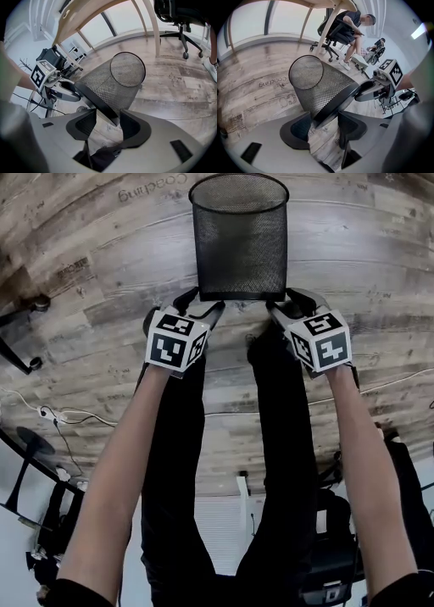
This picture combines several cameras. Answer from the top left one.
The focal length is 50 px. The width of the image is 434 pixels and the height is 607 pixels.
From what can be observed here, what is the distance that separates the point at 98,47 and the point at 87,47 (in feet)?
1.749

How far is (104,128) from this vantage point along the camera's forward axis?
30.7cm

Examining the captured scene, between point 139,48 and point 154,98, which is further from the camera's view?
point 139,48

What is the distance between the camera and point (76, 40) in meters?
1.094

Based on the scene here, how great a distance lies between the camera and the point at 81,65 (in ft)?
3.807

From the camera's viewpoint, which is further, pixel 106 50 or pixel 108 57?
pixel 106 50

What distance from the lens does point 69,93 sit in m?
0.140

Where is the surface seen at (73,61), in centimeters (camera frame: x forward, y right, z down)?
(85.0, -69.4, -49.7)

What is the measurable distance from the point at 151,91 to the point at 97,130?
17.70 inches

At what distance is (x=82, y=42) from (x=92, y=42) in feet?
1.048

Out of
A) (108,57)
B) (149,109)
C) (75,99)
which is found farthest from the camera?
(108,57)

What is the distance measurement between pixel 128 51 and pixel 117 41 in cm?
61.0

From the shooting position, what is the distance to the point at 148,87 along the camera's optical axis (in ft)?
0.959

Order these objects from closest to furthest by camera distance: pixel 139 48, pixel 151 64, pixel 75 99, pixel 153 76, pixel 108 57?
pixel 75 99 < pixel 153 76 < pixel 151 64 < pixel 139 48 < pixel 108 57

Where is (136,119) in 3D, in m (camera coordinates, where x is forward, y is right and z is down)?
(0.056, 0.036, 0.042)

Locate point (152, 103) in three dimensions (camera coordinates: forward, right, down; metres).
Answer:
(0.245, 0.254, 0.103)

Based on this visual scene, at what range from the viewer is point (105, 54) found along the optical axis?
80.7 cm

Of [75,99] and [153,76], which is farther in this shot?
[153,76]

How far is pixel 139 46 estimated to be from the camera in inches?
20.37

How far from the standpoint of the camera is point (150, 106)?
0.809 ft

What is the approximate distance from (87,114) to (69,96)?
0.113 metres

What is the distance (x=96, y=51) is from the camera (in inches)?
45.49

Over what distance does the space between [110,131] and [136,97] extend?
0.282 meters
